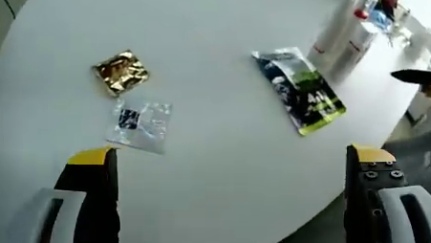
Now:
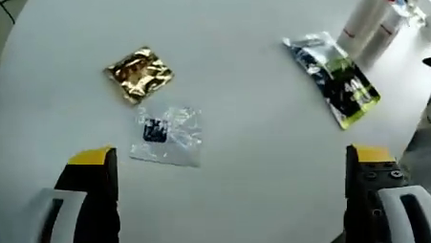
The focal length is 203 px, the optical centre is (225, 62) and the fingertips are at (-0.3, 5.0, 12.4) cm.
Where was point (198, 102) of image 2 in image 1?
[170, 100]
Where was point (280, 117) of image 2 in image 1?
[240, 119]
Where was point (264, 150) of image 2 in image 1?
[222, 147]
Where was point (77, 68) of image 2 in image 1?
[69, 64]
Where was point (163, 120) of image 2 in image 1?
[136, 111]
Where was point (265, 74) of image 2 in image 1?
[231, 81]
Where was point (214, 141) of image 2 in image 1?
[181, 135]
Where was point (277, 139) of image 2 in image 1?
[235, 138]
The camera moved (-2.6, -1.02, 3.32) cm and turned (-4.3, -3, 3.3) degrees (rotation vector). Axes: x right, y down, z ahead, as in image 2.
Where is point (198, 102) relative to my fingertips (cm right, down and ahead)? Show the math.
Match in image 1: (170, 100)
Lens distortion: too large to triangulate
Depth ≈ 20.4 cm
Right of the camera = (x - centre x) * depth / focal length = (198 - 225) * 20.4 / 203 = -2.7 cm
Down from the camera = (y - centre y) * depth / focal length = (102 - 62) * 20.4 / 203 = 4.0 cm
From the fingertips = (right, down, depth) - fingertips = (-2.7, 4.0, 20.4) - (-0.3, 5.0, 12.4) = (-2.4, -1.0, 8.0) cm
Between the fingers? no
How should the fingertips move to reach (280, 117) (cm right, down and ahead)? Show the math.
Match in image 1: (240, 119)
Lens distortion: too large to triangulate
Depth ≈ 20.9 cm
Right of the camera ≈ 6.0 cm
Down from the camera ≈ 5.9 cm
From the fingertips = (right, down, depth) - fingertips = (6.0, 5.9, 20.9) - (-0.3, 5.0, 12.4) = (6.3, 0.9, 8.5) cm
Between the fingers? no
